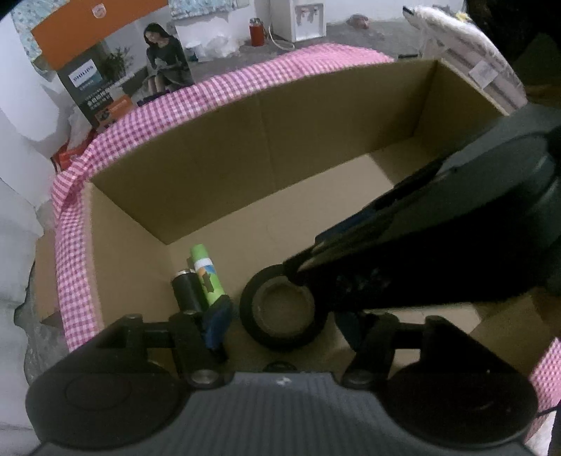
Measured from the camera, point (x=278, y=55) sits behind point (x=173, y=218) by 948 millimetres.
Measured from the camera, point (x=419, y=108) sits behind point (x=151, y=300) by 73 millimetres.
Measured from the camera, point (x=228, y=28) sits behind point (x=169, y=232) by 947 millimetres.
